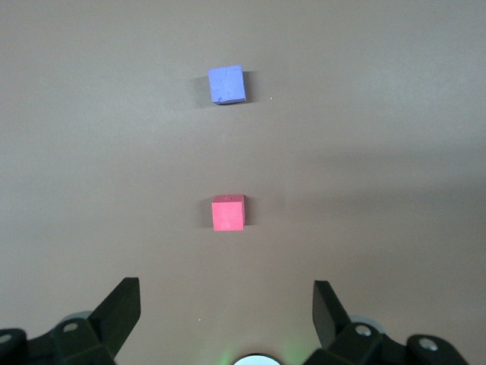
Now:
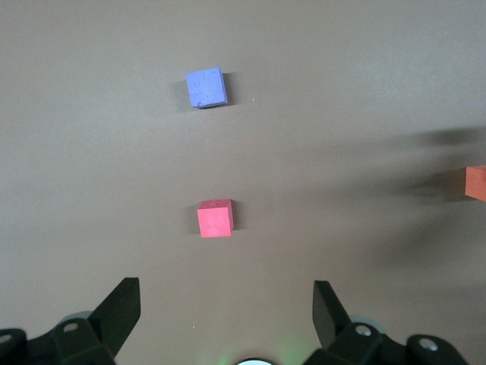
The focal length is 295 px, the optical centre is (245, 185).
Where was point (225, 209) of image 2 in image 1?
[239, 203]
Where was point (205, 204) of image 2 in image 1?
[219, 199]
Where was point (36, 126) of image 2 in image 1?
[57, 114]
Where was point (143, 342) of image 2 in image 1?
[148, 333]
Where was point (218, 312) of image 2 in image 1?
[224, 307]
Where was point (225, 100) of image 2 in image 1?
[244, 97]
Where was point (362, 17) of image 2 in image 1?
[381, 23]
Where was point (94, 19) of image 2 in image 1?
[121, 13]
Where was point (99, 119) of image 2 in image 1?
[119, 110]
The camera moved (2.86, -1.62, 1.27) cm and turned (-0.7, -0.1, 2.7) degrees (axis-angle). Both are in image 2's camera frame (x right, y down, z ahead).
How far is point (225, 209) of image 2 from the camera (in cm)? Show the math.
Same point in image 1: (239, 203)
Lens distortion: small
Corrected for the turn = (239, 203) rotated by (0.7, 0.1, -2.7) degrees = (240, 200)
Shift in x = 240 − 225 = 15 px
Pixels from centre = 240 − 245 = -5 px
Depth = (focal length × move right − pixels from centre × move ahead) / shift = (295 × 2.86 − (-5) × 1.27) / 15 = (843.7 − (-6.35)) / 15 = 850.05 / 15 = 56.7 cm
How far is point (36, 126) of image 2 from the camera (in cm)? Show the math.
Same point in image 1: (57, 114)
Lens distortion: small
Corrected for the turn = (57, 114) rotated by (0.7, 0.1, -2.7) degrees = (54, 119)
Shift in x = 54 − 36 = 18 px
Pixels from centre = 54 − 245 = -191 px
Depth = (focal length × move right − pixels from centre × move ahead) / shift = (295 × 2.86 − (-191) × 1.27) / 18 = (843.7 − (-242.57)) / 18 = 1086.27 / 18 = 60.3 cm
